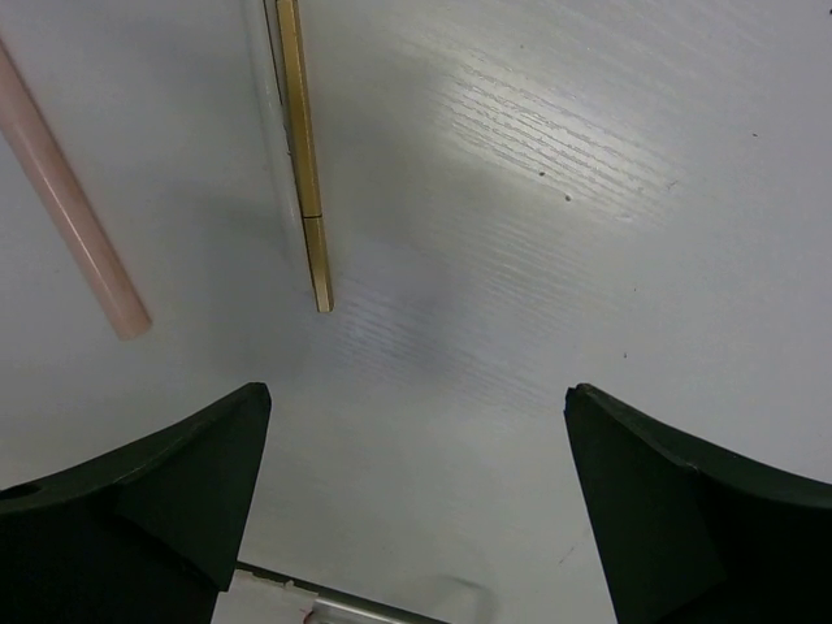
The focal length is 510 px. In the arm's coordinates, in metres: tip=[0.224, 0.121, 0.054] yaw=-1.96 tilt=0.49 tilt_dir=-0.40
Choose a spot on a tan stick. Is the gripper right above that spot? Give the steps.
Tan stick: pixel (24, 129)
Spot straight below the gripper: (416, 308)
Gap right in the picture ≈ -0.142 m
Gap up in the picture ≈ 0.072 m
Picture right, in the arm's axes = (cos(yaw), sin(yaw)) = (cos(-1.96), sin(-1.96)) = (-0.379, -0.925)
Picture up, in the arm's axes = (-sin(yaw), cos(yaw)) = (0.925, -0.379)
Move = gap right × picture right + gap up × picture up = -0.142 × (-0.379, -0.925) + 0.072 × (0.925, -0.379) = (0.120, 0.104) m
New position = tip + move = (0.224, 0.121) + (0.120, 0.104) = (0.344, 0.225) m
Distance to move = √(0.120² + 0.104²) = 0.159 m
Lined up (within 0.02 m)? 0.159 ≥ 0.02, so no
